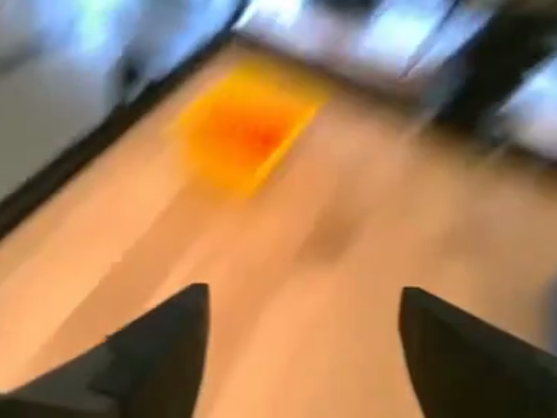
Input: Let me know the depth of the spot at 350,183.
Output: 0.575 m
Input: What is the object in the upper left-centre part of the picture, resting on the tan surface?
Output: It is a blurred, roughly four-sided object that resembles a tray or a sheet.
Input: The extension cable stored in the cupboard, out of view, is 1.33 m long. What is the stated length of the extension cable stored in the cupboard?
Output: 1.33 m
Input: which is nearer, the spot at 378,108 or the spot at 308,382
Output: the spot at 308,382
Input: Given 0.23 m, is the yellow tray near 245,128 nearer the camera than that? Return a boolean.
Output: false
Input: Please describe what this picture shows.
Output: The picture is a heavily blurred view of a tan surface bearing a yellow and orange-red item, with two dark gripper fingers at the lower edge and indistinct dark and pale shapes in the background.
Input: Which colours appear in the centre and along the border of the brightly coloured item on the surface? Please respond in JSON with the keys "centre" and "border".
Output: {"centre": "orange-red", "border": "yellow"}
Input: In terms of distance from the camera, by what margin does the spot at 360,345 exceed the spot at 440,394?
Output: 0.338 m
